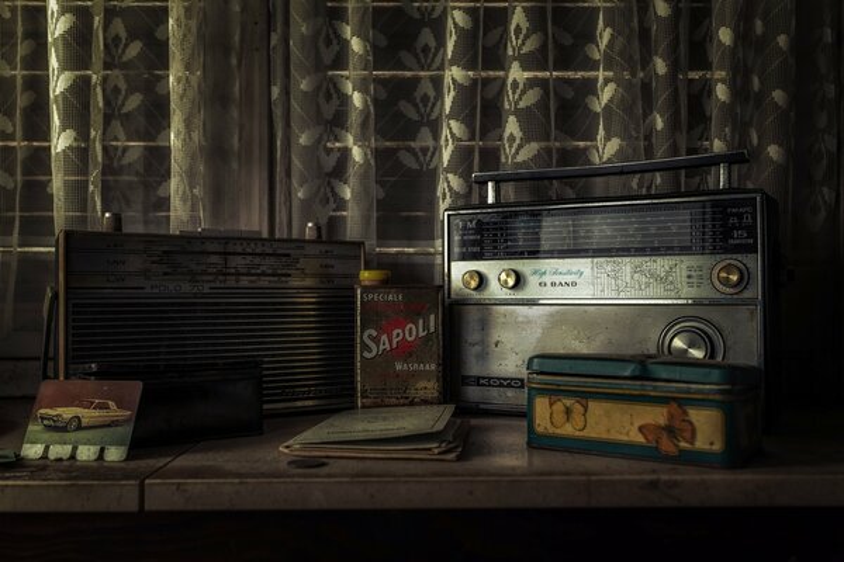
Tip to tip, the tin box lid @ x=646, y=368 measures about 189 millimeters.
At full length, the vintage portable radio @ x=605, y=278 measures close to 315 millimeters.
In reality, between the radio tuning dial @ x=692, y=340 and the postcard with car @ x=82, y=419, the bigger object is the postcard with car.
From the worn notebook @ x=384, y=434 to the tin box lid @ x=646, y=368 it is 224 millimeters.
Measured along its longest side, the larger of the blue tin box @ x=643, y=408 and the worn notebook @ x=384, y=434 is the blue tin box.
